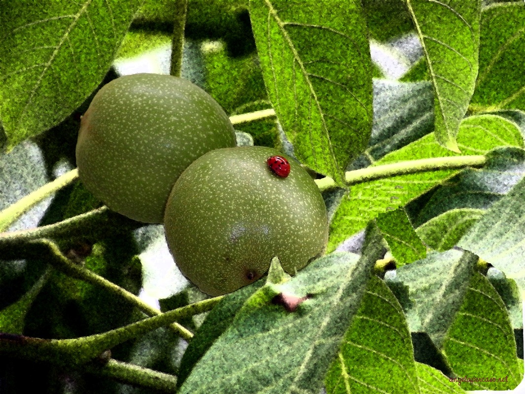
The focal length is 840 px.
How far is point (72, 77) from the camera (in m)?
0.22
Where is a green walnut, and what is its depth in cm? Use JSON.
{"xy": [243, 217], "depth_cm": 22.0}
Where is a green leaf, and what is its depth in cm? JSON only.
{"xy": [420, 182], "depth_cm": 26.8}
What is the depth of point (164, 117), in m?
0.23
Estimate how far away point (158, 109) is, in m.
0.24
